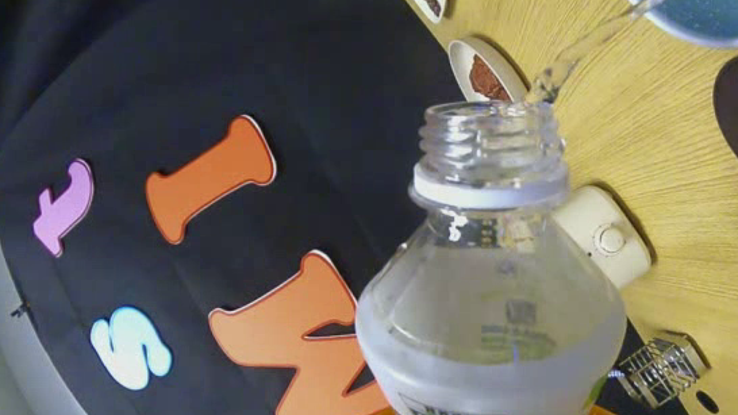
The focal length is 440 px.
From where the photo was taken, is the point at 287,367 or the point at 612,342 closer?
the point at 612,342

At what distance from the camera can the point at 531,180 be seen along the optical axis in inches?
3.12

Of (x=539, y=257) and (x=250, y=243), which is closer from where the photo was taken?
(x=539, y=257)

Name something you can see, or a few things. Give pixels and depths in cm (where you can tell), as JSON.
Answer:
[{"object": "small clear wire-like holder", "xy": [660, 368]}, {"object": "uncapped clear plastic bottle", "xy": [492, 312]}, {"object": "thin clear stream", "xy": [591, 42]}, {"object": "cream round container", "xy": [606, 235], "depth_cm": 39.1}]

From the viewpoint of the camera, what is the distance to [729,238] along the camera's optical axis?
0.271 metres

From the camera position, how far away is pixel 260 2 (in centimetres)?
88.5

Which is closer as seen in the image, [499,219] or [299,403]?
[499,219]

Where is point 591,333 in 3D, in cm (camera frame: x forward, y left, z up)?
(7.8, -4.4, -3.0)

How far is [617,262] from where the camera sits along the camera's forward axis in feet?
1.279

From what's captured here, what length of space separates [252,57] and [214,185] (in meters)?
0.309

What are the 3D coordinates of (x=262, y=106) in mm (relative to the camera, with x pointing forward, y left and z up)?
(845, 219, 225)

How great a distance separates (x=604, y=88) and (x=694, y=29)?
0.866 feet

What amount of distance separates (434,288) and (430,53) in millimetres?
776

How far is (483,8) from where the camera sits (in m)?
0.444

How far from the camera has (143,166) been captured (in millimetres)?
908

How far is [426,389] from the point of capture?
0.263ft

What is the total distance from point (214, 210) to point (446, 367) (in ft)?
2.732

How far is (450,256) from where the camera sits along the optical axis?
8.8cm
